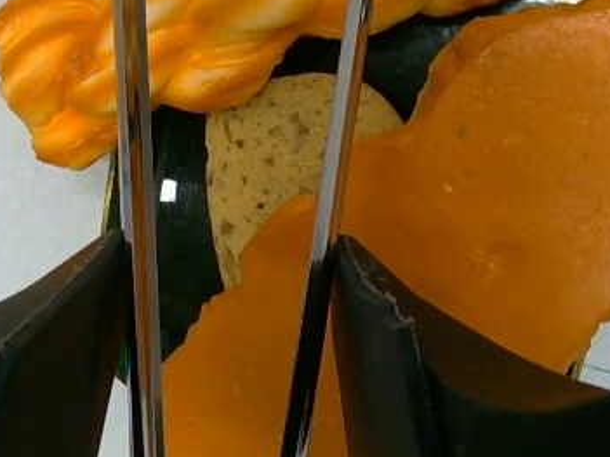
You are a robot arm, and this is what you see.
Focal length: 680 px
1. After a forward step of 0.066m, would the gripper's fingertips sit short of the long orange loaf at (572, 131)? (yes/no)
no
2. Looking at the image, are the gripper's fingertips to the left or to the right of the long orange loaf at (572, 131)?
left
